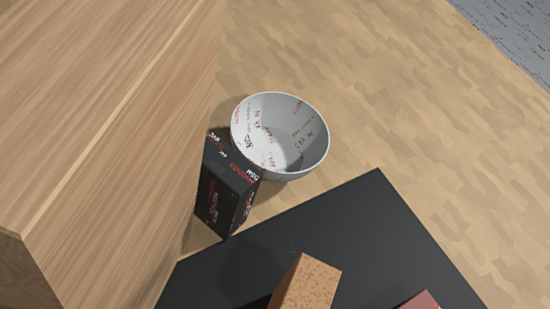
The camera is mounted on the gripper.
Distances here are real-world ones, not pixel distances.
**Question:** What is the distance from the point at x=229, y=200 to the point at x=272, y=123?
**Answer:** Roughly 0.126 meters.

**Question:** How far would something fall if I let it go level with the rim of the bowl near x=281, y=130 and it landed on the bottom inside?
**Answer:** Roughly 0.032 meters.

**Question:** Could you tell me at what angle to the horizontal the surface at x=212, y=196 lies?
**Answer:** Roughly 90°.

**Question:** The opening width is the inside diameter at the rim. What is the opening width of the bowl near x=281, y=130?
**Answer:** Roughly 0.080 meters.

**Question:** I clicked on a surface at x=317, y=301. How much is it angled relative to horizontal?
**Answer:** Roughly 0°.

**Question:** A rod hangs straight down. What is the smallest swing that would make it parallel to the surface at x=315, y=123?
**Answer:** Roughly 12°.

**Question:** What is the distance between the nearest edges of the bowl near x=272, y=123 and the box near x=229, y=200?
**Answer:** Roughly 0.022 meters.

